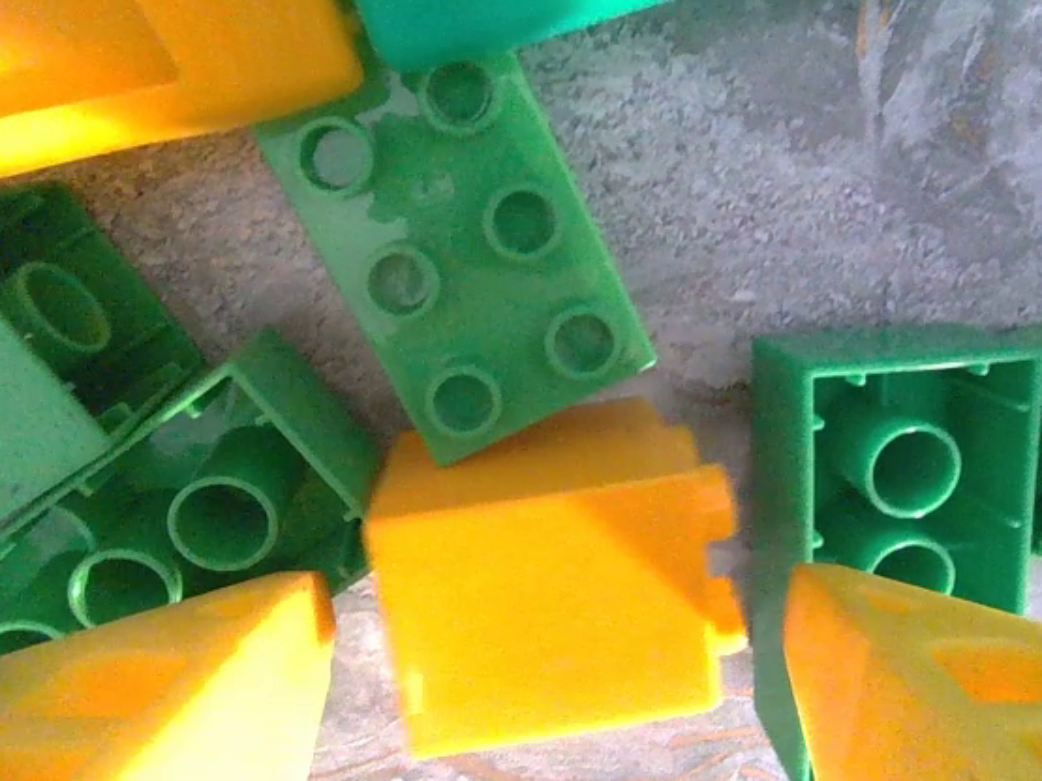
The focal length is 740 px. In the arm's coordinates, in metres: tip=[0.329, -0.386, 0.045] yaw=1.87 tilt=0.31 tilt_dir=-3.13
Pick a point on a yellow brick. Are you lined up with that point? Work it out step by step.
Yellow brick: at (552, 575)
Going straight down, the gripper lands at: (554, 608)
Gap right in the picture ≈ -0.001 m
Gap up in the picture ≈ 0.009 m
Picture right, in the arm's axes = (cos(yaw), sin(yaw)) = (cos(1.87), sin(1.87)) = (-0.295, 0.956)
Picture up, in the arm's axes = (-sin(yaw), cos(yaw)) = (-0.956, -0.295)
Move = gap right × picture right + gap up × picture up = -0.001 × (-0.295, 0.956) + 0.009 × (-0.956, -0.295) = (-0.008, -0.004) m
New position = tip + move = (0.329, -0.386) + (-0.008, -0.004) = (0.321, -0.390) m
Distance to move = √((-0.008)² + (-0.004)²) = 0.009 m
Lined up (within 0.02 m)? 0.009 < 0.02, so yes
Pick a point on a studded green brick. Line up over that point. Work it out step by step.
Studded green brick: at (460, 235)
Going straight down, the gripper lands at: (554, 608)
Gap right in the picture ≈ -0.011 m
Gap up in the picture ≈ 0.047 m
Picture right, in the arm's axes = (cos(yaw), sin(yaw)) = (cos(1.87), sin(1.87)) = (-0.295, 0.956)
Picture up, in the arm's axes = (-sin(yaw), cos(yaw)) = (-0.956, -0.295)
Move = gap right × picture right + gap up × picture up = -0.011 × (-0.295, 0.956) + 0.047 × (-0.956, -0.295) = (-0.042, -0.024) m
New position = tip + move = (0.329, -0.386) + (-0.042, -0.024) = (0.287, -0.410) m
Distance to move = √((-0.042)² + (-0.024)²) = 0.048 m
Lined up before moving (within 0.02 m)? 0.048 ≥ 0.02, so no
